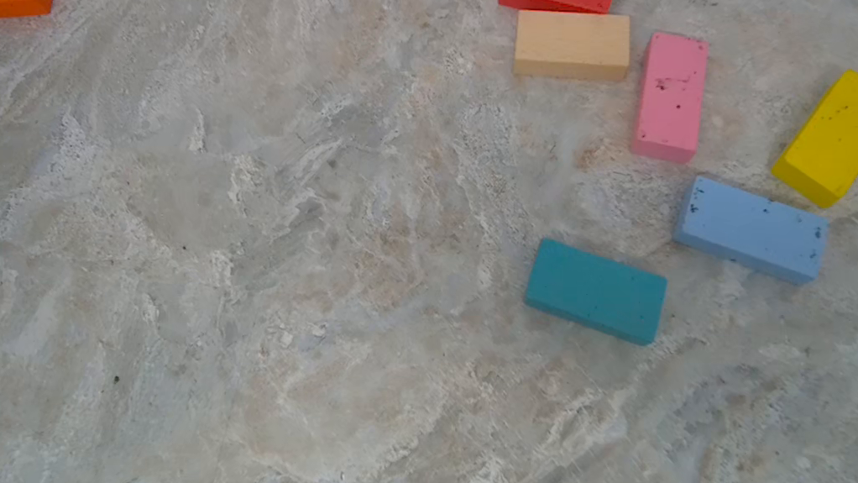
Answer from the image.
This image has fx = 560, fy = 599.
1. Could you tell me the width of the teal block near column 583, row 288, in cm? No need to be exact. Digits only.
3
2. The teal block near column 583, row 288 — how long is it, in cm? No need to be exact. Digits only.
6
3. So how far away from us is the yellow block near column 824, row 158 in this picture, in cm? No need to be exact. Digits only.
27
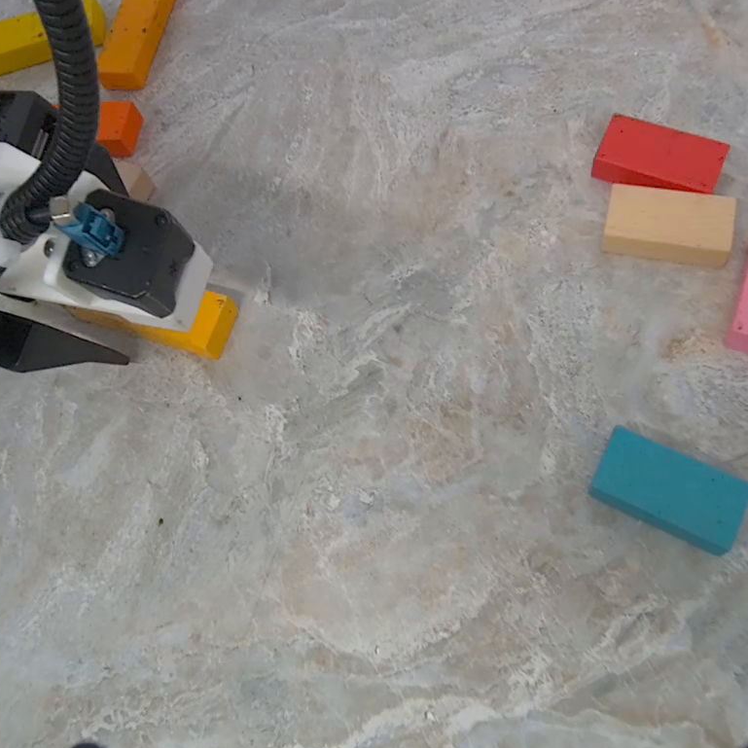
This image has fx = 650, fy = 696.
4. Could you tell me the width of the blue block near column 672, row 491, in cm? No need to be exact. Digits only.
3
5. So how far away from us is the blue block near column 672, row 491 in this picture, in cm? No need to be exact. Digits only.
28
